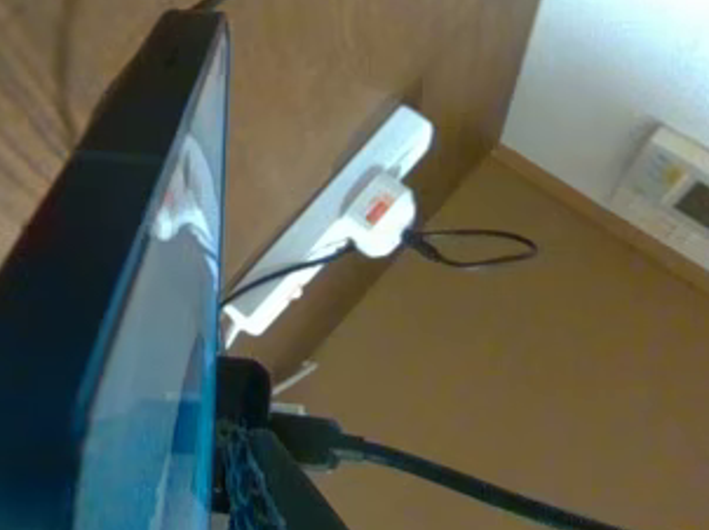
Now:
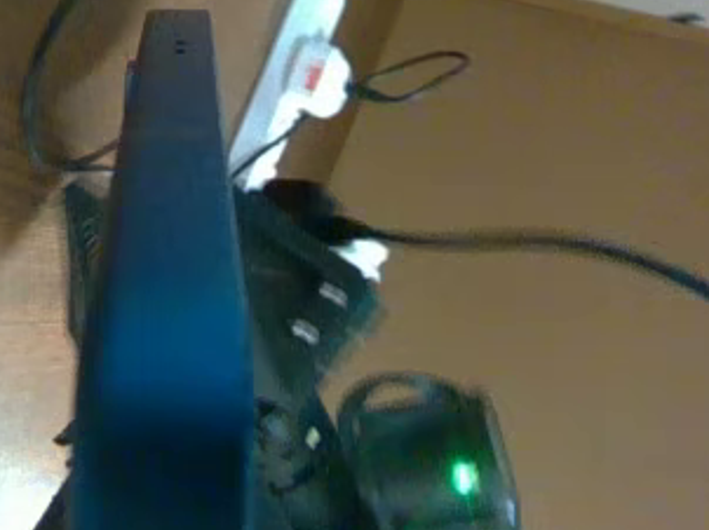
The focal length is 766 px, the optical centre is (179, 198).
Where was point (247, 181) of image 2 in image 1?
[272, 292]
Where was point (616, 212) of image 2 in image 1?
[623, 462]
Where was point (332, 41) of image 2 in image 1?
[405, 181]
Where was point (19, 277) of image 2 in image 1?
hidden
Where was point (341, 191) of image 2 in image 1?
[347, 339]
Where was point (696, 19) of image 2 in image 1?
out of view
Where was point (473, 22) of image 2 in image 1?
[532, 219]
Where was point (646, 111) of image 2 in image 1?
[683, 369]
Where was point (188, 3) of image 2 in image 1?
[288, 84]
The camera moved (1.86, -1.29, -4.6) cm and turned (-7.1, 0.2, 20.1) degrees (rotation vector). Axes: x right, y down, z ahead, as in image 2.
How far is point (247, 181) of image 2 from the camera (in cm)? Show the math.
In image 1: (272, 292)
Lens distortion: small
Without the rotation = (272, 292) rotated by (7.1, -0.2, -20.1) degrees = (279, 162)
Disparity in x = 279 - 247 = 32 px
Pixels from centre = 279 - 179 = 100 px
Depth = (focal length * move right - pixels from centre * move ahead) / disparity = (766 * 1.86 - 100 * (-4.6)) / 32 = (1424.76 - (-460)) / 32 = 1884.76 / 32 = 58.9 cm
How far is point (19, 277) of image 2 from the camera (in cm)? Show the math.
In image 1: hidden, so can't triangulate
Depth: about 39.2 cm
